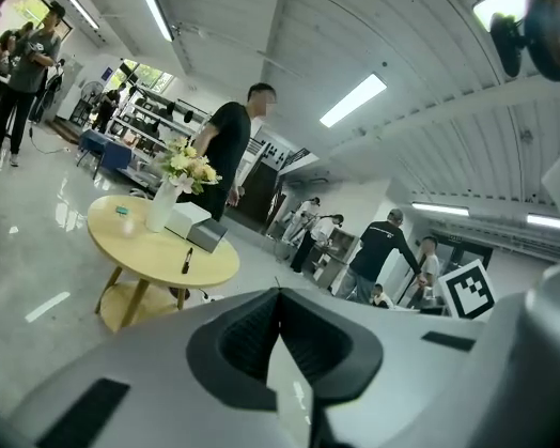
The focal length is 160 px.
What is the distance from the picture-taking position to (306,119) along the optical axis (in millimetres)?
2811

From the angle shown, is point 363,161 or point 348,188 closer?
point 363,161

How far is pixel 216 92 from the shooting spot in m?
2.727

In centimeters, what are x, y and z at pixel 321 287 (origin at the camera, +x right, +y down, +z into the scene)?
(85.0, 131.6, 321.8)

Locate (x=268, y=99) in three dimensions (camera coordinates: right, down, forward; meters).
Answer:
(-0.076, -0.876, 0.948)

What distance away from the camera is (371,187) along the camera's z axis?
11.306 ft

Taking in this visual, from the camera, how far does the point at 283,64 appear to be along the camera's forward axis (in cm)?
167.6

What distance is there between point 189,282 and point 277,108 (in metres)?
3.601

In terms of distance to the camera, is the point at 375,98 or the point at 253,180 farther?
the point at 253,180

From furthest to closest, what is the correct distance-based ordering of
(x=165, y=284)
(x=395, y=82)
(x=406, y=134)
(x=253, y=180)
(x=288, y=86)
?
1. (x=253, y=180)
2. (x=288, y=86)
3. (x=406, y=134)
4. (x=395, y=82)
5. (x=165, y=284)

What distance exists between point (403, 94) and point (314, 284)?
132.95 inches

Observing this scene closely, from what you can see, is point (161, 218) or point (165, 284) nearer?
point (165, 284)

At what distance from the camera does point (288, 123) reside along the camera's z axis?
3175 mm

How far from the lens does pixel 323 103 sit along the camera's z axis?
2145 millimetres

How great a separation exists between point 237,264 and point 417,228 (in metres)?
4.723

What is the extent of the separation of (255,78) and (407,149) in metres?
2.820

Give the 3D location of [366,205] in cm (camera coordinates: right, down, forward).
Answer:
(195.4, -38.8, 340.0)

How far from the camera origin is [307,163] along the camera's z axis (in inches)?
172.73

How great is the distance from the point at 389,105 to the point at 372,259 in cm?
192.7

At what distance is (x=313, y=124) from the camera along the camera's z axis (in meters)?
2.864

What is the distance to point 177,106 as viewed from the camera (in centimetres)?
225.4

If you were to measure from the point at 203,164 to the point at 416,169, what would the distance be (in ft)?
11.128

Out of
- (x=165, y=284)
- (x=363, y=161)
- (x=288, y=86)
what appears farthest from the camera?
(x=363, y=161)
